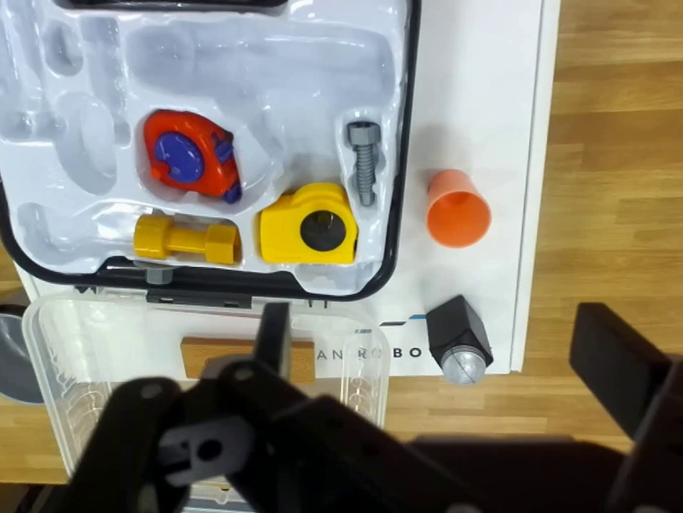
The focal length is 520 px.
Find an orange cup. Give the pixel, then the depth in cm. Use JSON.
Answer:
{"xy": [459, 214], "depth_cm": 33.9}

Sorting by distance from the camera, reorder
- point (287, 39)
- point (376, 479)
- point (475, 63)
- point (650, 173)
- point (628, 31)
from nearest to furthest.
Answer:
1. point (376, 479)
2. point (287, 39)
3. point (475, 63)
4. point (628, 31)
5. point (650, 173)

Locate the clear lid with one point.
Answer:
[379, 399]

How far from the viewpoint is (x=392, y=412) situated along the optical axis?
63.3 centimetres

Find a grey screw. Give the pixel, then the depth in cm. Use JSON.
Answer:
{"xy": [365, 164], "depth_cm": 31.6}

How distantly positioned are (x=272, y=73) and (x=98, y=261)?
0.178 meters

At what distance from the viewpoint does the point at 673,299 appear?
1.722ft

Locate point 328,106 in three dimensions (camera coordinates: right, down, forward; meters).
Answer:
(-0.008, -0.095, 0.333)

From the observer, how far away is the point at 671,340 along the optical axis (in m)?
0.548

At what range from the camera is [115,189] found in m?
0.336

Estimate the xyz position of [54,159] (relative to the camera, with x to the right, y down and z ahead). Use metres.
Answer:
(-0.184, -0.062, 0.334)

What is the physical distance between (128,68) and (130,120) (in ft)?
0.098

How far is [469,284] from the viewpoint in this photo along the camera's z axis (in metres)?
0.416

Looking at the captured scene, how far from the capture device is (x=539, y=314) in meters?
0.544

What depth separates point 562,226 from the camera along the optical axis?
0.497 metres

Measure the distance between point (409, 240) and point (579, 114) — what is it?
193 mm

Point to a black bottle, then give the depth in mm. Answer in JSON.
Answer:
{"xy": [457, 323], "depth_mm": 390}

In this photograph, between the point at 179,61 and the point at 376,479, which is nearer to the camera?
the point at 376,479

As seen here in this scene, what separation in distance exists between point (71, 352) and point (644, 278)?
0.536m

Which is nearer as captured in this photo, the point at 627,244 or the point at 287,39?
the point at 287,39

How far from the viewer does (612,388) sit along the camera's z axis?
13.9 cm
